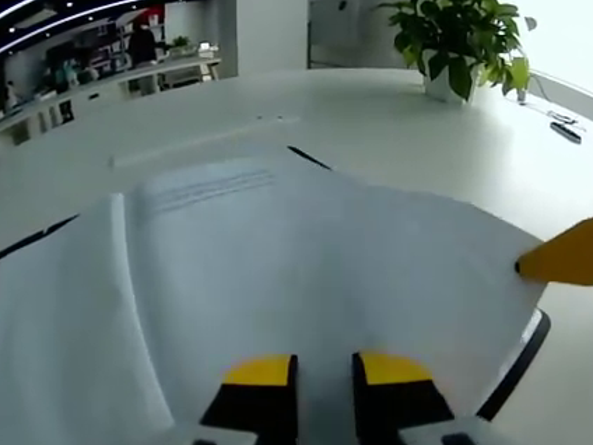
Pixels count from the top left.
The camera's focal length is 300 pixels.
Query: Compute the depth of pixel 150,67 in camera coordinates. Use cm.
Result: 216.4 cm
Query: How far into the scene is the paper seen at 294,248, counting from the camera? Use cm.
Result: 18.6 cm
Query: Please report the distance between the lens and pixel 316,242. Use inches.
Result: 7.5 in
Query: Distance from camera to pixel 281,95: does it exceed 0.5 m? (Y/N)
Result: Y
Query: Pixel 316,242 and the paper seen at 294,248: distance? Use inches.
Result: 0.6 in
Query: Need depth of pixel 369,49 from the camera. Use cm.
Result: 261.4 cm
